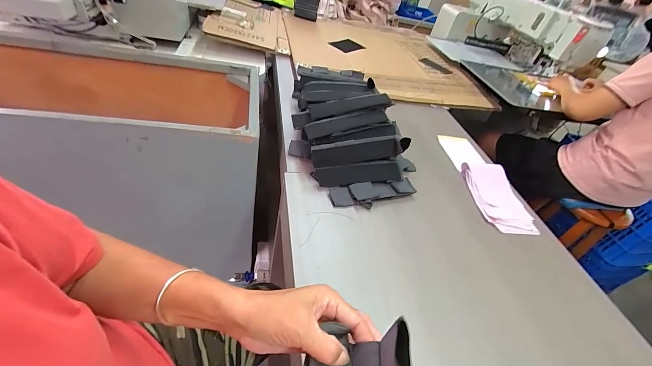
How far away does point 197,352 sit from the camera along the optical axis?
0.43m

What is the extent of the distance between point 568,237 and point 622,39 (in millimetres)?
895

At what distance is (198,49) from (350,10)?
93.6cm

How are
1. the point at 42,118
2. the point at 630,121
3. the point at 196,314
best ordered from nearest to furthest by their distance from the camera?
the point at 196,314 → the point at 42,118 → the point at 630,121

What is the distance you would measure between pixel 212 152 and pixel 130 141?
17.3 cm

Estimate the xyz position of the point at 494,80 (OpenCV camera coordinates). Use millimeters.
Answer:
(837, -508, 1420)

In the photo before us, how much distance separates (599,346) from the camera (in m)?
0.47

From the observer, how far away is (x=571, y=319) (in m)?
0.51

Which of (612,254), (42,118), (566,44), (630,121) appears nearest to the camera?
(42,118)

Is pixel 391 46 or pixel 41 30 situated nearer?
pixel 41 30

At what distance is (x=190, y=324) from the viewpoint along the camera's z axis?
10.95 inches

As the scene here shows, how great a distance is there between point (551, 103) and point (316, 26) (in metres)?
1.11

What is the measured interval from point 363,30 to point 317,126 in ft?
3.88

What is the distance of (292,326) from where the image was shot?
9.18 inches

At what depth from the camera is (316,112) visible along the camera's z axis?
65.4 cm

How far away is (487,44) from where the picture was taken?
55.49 inches

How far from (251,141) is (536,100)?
122.2 cm

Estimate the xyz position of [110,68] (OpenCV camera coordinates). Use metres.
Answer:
(-0.682, -0.363, 0.905)

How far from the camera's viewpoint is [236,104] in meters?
1.01

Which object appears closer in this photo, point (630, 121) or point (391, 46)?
point (630, 121)

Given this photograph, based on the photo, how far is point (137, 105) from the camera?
98.9 cm

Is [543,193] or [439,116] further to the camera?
[543,193]

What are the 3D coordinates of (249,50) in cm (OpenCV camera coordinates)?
(-29.0, -50.3, 108.2)
